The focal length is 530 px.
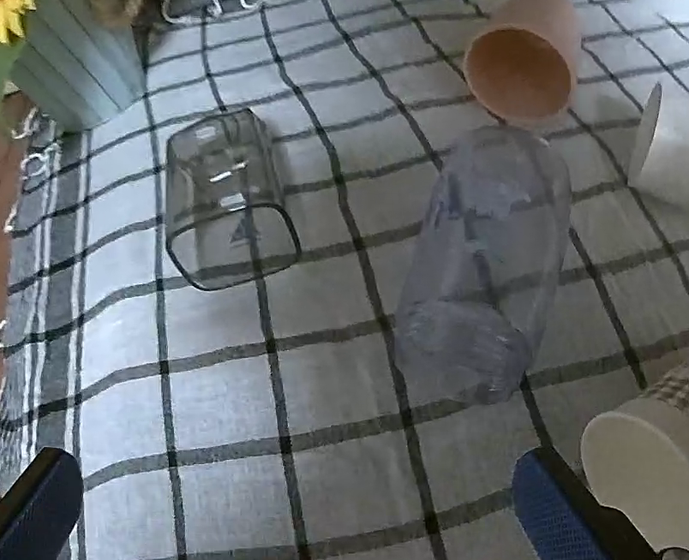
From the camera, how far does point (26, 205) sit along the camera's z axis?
37.3 cm

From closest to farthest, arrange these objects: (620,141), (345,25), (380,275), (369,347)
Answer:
(369,347), (380,275), (620,141), (345,25)

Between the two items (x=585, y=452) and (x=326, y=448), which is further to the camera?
(x=326, y=448)

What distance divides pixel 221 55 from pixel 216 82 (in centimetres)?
4.4

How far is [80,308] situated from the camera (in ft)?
0.996

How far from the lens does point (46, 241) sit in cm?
34.2

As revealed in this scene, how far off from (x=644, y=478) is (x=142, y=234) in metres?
0.315

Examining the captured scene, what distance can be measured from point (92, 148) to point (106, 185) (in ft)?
0.190

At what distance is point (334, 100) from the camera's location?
1.216 feet

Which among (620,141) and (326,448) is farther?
(620,141)

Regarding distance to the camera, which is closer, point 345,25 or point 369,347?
point 369,347

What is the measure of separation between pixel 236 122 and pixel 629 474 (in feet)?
0.918

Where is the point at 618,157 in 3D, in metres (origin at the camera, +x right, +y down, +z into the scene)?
(0.180, -0.081, 0.306)

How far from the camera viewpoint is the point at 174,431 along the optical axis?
0.253 meters

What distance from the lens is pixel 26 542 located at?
7.2 cm

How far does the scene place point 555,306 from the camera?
0.851 feet

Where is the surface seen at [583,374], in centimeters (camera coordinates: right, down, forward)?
(11.8, 4.5, 23.8)

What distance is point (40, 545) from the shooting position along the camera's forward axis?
7.7cm

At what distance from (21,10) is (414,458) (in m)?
0.324

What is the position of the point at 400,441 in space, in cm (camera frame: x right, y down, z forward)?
(2.7, 7.5, 23.6)

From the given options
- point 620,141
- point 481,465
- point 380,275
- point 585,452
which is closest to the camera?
point 585,452

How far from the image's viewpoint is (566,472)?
0.093 metres

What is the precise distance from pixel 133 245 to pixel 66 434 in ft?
0.426
